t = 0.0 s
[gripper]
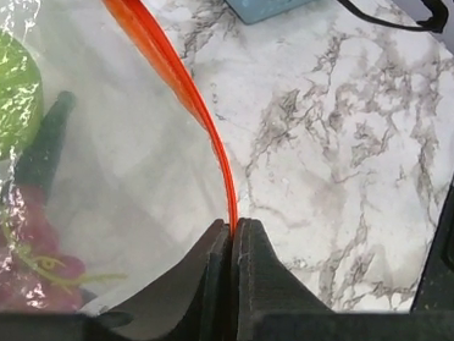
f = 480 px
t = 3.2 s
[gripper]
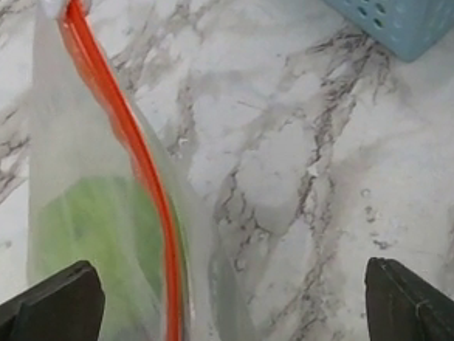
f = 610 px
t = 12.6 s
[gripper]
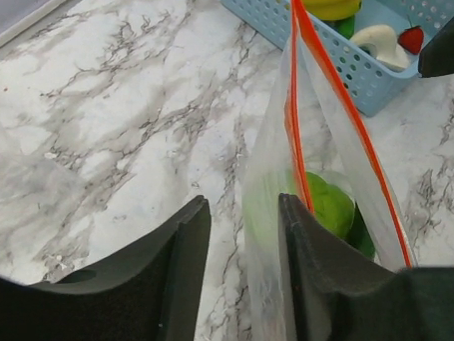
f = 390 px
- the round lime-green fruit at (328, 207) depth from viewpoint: 10.9 inches
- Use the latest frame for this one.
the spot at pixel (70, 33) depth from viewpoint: 19.8 inches
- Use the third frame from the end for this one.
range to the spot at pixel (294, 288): 3.5 inches
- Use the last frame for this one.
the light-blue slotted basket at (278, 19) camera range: 18.2 inches
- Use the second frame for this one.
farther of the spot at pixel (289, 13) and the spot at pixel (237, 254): The spot at pixel (289, 13)
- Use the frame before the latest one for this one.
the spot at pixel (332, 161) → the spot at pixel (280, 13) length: 5.1 inches
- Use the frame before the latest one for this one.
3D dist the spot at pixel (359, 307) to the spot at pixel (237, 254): 3.2 inches
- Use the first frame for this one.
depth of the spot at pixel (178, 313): 3.0 inches
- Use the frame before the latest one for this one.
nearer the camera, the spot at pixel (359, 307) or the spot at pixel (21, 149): The spot at pixel (359, 307)
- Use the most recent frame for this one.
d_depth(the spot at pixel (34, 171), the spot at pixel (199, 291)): 10.8 inches
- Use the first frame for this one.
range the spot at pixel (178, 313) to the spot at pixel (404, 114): 21.6 inches
